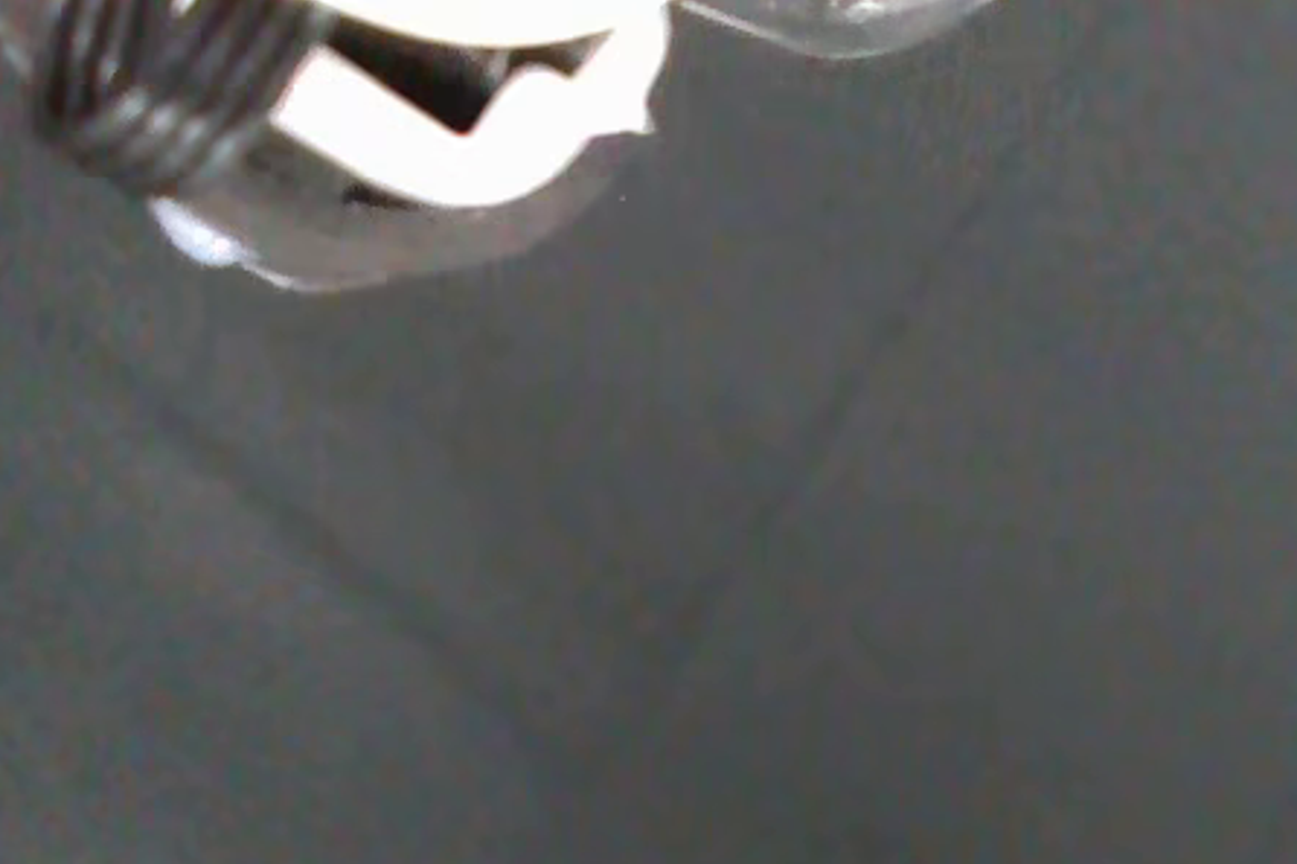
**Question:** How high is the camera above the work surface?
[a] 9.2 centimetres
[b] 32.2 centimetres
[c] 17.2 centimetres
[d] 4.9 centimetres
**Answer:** b

